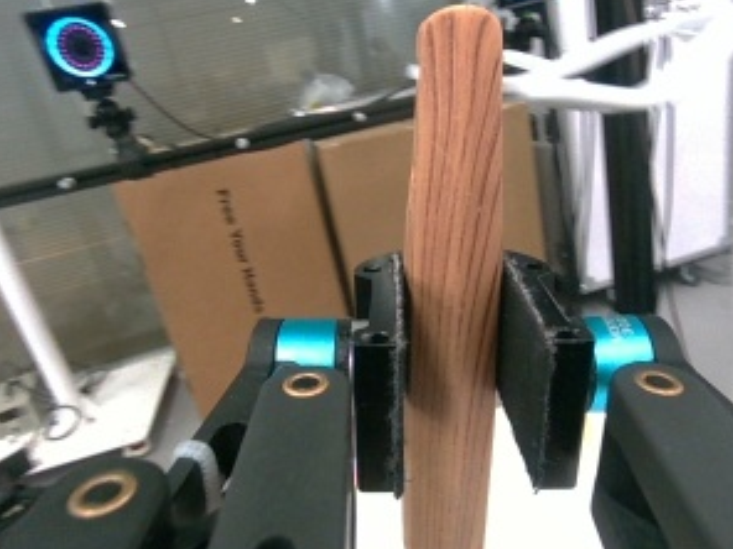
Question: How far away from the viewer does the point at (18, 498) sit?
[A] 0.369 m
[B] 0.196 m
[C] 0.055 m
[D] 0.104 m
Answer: A

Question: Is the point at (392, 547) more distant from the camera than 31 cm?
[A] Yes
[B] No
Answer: A

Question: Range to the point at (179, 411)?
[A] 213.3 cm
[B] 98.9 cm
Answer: A

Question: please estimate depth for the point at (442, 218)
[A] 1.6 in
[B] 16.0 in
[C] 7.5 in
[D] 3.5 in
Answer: D

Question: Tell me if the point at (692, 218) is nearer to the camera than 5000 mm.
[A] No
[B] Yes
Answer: B

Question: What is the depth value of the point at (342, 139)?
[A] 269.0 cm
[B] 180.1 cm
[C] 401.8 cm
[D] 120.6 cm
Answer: B

